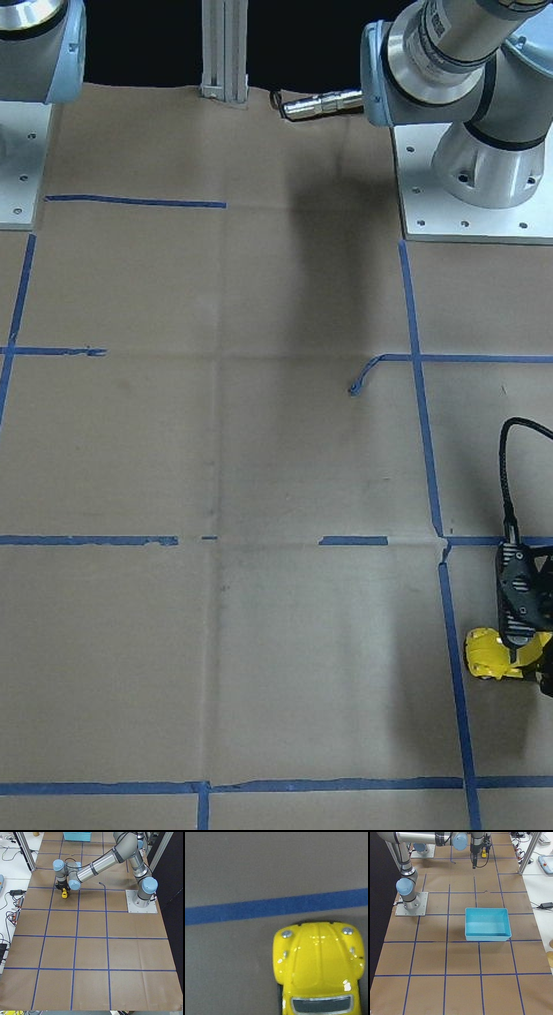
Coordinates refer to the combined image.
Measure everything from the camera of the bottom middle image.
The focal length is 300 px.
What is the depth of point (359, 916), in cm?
17.6
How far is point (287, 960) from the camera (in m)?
0.15
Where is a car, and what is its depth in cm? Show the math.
Pixel: (320, 986)
Edges: (282, 1003), (360, 1002)
Size in the image = √((360 − 282)² + (1003 − 1002)²) = 78 px
True size ≈ 3.8 cm
Depth = focal length × true size ÷ size in the image = 300 × 3.8 ÷ 78 = 14.6 cm
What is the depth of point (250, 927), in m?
0.18
